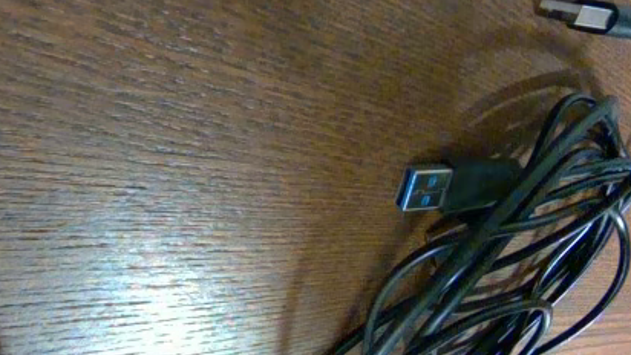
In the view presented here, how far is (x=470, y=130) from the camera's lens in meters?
0.15

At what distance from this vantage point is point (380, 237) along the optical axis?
0.15 meters

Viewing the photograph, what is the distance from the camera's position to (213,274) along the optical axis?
0.11 meters

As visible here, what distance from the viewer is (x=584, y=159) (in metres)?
0.17

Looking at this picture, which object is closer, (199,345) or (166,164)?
(166,164)

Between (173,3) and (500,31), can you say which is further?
(500,31)

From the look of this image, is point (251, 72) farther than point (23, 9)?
Yes

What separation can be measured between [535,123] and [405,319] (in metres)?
0.07

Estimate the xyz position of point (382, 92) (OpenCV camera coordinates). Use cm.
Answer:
(1.5, -2.0, 12.0)

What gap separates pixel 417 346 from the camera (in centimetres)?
16.3

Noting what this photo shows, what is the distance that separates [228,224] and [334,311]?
2.18 inches

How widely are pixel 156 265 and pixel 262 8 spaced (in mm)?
56

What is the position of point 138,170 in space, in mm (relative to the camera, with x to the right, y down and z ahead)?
(-33, -1, 91)

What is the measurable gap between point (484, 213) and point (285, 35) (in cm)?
9.0

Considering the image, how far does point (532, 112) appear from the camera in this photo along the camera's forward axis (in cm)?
16.3

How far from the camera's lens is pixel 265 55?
3.83 inches

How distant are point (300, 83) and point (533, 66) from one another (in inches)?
3.22

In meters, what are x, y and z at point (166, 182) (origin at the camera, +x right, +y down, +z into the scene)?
(-0.029, 0.001, 0.096)

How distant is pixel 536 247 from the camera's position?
181mm

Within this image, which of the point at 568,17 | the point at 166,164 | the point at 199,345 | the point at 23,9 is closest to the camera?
the point at 23,9

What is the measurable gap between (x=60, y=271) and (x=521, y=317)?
172 millimetres

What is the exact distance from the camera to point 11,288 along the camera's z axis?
0.09 metres

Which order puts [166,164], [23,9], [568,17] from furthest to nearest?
[568,17], [166,164], [23,9]
